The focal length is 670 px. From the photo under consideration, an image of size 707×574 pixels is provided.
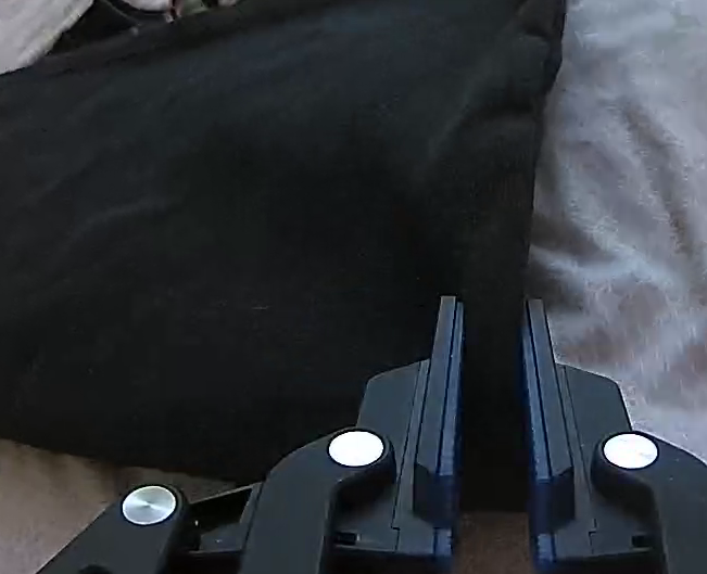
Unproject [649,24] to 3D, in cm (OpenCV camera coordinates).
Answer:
(9.9, -8.8, 19.6)

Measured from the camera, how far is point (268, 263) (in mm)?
191

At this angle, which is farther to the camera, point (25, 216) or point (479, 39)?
point (25, 216)

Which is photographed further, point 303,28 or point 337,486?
point 303,28

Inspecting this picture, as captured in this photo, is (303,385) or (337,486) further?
(303,385)

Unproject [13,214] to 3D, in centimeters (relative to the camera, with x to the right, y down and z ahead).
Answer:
(-15.4, -2.5, 27.2)

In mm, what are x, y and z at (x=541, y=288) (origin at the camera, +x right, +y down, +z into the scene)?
(47, 1, 165)

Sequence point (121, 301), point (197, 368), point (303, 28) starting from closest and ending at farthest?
1. point (197, 368)
2. point (121, 301)
3. point (303, 28)

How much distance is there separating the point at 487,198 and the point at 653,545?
0.105 metres

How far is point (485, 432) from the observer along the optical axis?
136 millimetres

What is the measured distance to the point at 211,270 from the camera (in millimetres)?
198

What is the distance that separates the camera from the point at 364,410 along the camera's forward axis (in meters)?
0.096

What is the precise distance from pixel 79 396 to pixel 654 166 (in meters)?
0.187

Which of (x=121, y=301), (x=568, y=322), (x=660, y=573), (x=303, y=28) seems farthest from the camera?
(x=303, y=28)

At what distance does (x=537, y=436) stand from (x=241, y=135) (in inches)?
6.38

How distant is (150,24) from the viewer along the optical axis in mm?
323

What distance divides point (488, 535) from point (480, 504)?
11 millimetres

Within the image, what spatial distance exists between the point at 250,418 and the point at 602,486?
113 mm

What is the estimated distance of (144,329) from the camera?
197 millimetres

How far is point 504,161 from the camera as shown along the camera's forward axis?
15.7cm

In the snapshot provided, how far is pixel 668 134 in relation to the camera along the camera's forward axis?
172mm

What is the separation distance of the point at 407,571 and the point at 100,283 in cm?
17.1

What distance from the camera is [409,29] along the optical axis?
210 millimetres
